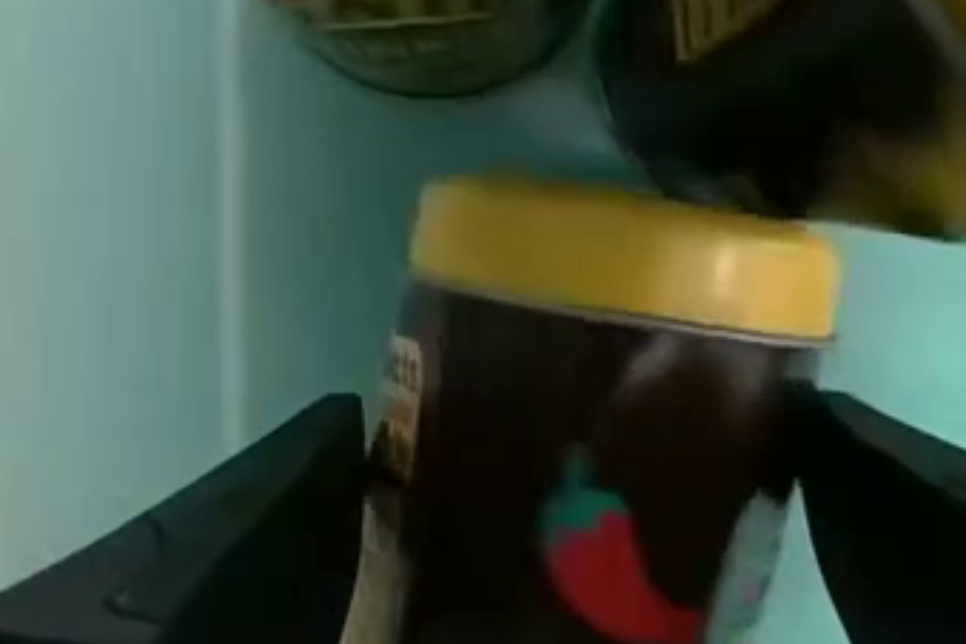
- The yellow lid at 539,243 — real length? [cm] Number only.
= 4.1
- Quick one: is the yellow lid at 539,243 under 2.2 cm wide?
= yes
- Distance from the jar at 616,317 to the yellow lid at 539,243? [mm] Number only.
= 10
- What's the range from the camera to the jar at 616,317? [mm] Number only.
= 82
